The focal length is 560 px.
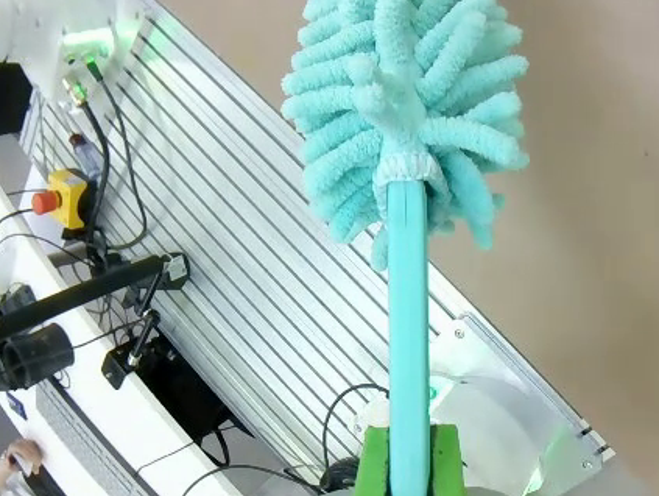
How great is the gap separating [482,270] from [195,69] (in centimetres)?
48.4

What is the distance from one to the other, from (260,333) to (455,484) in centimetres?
67.2

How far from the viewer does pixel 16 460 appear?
1.107 metres

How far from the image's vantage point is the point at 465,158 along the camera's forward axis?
0.140 m

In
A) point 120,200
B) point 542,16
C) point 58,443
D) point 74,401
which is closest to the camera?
point 542,16

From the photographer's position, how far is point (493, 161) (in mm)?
141

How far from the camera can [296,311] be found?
72.4 cm

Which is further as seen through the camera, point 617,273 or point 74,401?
point 74,401

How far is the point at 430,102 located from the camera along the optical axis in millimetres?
136

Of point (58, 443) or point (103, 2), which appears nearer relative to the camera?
point (103, 2)

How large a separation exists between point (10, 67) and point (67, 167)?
1.423 meters

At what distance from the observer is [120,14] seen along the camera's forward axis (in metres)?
0.741

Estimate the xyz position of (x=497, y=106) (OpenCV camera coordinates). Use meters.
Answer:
(0.043, -0.037, 0.138)

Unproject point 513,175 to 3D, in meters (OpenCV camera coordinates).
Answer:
(0.132, -0.054, 0.390)

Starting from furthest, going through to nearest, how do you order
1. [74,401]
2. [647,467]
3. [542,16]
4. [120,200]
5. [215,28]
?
[74,401] → [120,200] → [215,28] → [647,467] → [542,16]

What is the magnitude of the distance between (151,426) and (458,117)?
789 millimetres

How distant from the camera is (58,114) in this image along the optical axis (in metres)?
0.890

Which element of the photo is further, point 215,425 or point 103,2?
point 215,425

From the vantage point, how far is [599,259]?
0.371 metres

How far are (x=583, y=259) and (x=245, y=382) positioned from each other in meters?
0.570

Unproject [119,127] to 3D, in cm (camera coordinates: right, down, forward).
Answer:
(-32.3, -18.8, 81.1)

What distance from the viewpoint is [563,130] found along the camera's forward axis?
0.363 metres

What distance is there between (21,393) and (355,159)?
119.8 centimetres
